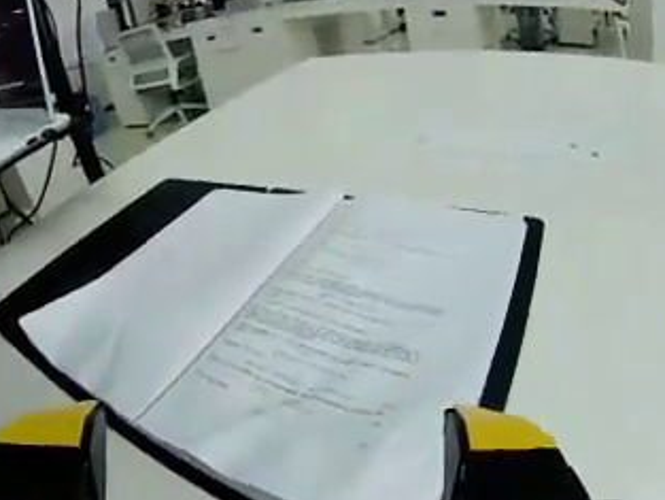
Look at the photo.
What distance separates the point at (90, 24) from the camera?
127.9 inches
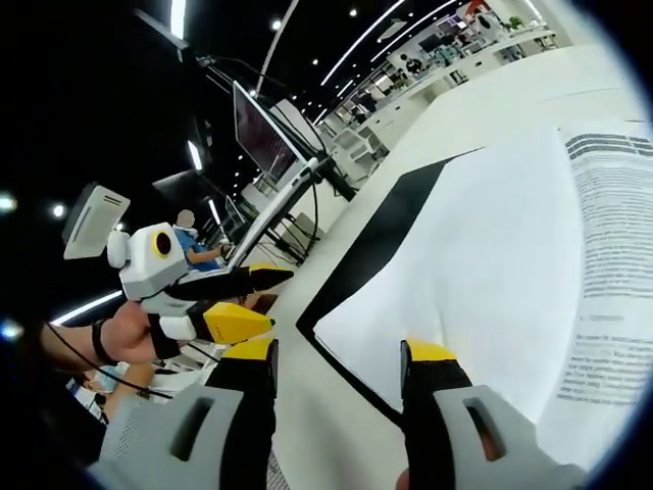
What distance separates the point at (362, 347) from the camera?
6.5 inches
